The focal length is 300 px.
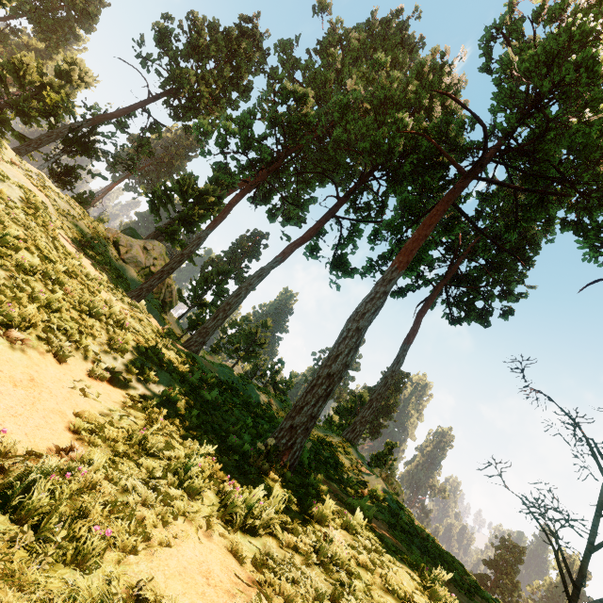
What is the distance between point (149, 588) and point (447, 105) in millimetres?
27177

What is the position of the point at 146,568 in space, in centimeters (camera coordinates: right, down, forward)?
(-142, 244, 276)

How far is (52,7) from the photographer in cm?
4859

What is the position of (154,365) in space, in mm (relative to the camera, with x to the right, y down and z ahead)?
(-4427, 1922, 9109)

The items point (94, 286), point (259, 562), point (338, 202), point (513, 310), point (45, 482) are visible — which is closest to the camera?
point (45, 482)

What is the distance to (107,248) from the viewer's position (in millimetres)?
20438

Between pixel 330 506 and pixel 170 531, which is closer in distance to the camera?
pixel 170 531

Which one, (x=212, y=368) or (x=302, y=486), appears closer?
(x=302, y=486)

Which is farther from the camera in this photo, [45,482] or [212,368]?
[212,368]

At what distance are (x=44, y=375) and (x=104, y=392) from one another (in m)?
1.37

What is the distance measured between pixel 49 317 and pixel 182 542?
5697 millimetres

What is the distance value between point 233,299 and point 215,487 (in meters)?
12.4

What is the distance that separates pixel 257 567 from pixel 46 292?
7227mm

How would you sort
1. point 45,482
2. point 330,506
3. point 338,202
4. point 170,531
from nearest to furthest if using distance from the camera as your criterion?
point 45,482
point 170,531
point 330,506
point 338,202

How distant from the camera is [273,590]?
3.50 meters

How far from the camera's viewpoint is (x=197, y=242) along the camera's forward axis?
17.5m

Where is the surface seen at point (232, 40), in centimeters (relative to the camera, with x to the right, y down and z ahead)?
(-745, -2813, 3244)

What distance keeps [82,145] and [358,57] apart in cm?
3766

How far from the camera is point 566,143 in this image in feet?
34.3

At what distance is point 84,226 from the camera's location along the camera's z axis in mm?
18891

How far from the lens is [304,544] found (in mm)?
4723

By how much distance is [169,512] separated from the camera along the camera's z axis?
3639 mm

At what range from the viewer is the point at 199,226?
28453 millimetres
